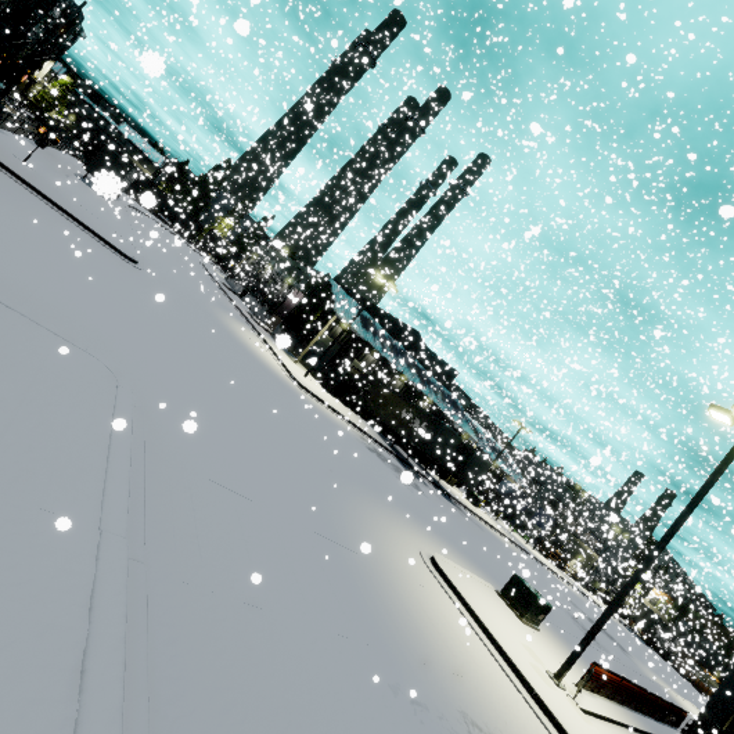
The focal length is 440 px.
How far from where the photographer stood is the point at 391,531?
15666mm

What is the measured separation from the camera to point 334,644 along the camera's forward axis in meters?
7.32

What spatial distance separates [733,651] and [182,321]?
275ft

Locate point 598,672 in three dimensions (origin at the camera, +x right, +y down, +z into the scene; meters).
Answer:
(7.84, 10.27, 15.37)

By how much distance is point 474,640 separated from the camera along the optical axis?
40.6 ft

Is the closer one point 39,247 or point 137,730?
point 137,730

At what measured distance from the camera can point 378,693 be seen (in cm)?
709

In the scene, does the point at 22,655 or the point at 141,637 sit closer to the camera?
the point at 22,655

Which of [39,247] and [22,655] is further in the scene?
[39,247]

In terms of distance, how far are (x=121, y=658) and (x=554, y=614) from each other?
28.8m

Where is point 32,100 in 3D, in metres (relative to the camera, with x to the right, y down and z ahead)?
(-55.34, -44.20, 72.11)

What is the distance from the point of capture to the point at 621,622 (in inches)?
2546

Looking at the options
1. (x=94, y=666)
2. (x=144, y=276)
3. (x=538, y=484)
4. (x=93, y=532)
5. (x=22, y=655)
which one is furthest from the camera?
(x=538, y=484)

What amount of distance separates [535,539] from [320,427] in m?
61.1

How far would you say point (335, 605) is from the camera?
8.39m

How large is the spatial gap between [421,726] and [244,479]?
5.59 meters

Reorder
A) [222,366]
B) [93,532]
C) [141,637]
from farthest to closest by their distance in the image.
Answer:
1. [222,366]
2. [93,532]
3. [141,637]

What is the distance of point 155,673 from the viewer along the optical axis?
4582mm

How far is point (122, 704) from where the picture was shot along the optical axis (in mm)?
3765

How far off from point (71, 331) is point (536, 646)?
56.6 ft

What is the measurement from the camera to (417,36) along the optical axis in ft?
35.9

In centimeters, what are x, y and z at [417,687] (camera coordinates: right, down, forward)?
(90, 562, 808)

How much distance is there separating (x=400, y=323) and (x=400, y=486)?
2219 centimetres
